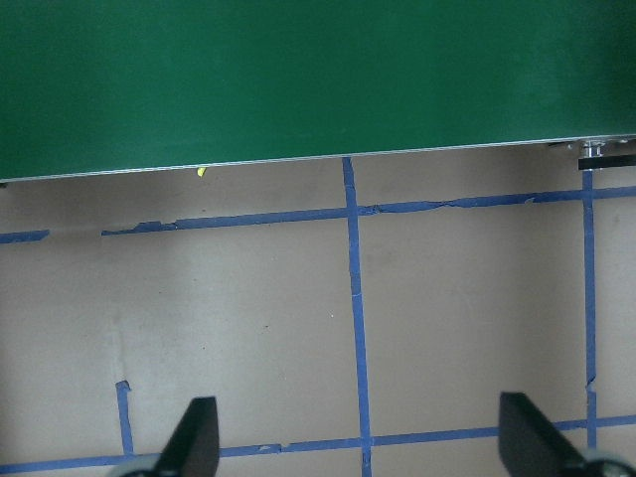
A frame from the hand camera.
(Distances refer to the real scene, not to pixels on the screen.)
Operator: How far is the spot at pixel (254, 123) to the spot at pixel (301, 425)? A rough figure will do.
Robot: 31cm
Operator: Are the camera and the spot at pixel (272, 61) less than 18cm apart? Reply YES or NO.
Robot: NO
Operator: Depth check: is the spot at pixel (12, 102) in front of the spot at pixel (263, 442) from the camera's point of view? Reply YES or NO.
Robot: YES
